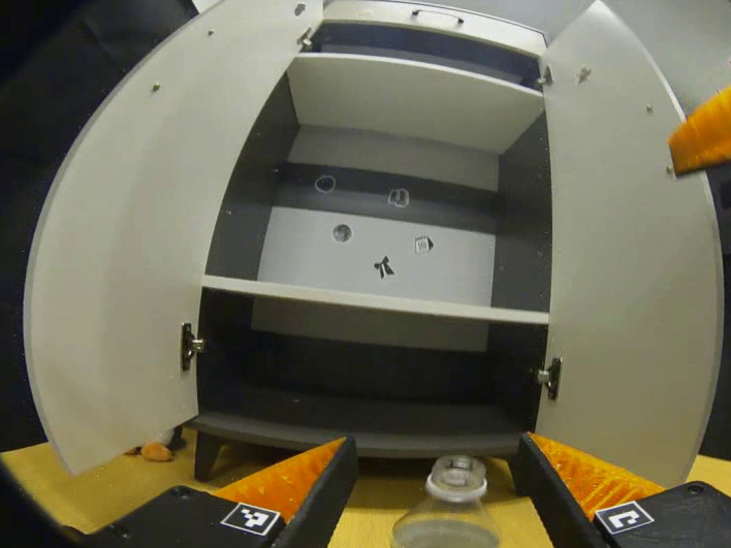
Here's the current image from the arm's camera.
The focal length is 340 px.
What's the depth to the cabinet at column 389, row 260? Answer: around 661 millimeters
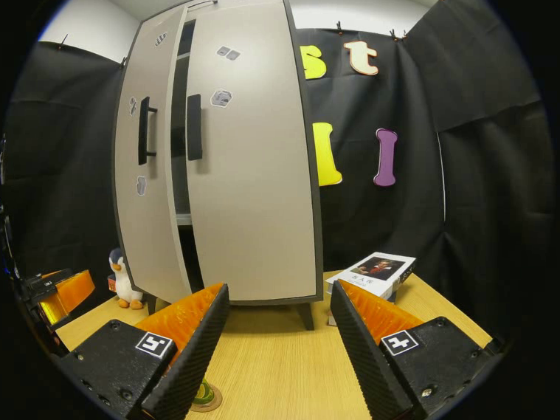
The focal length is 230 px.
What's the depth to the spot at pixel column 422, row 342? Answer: around 60 millimeters
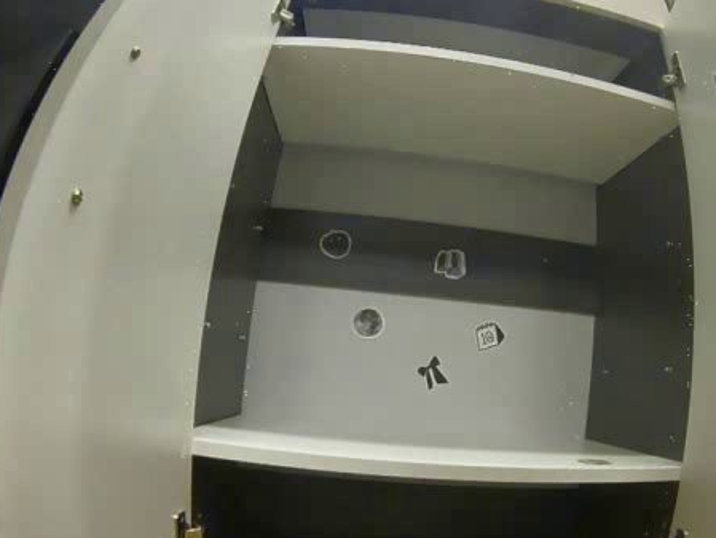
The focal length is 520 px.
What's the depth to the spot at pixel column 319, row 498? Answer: around 603 millimeters
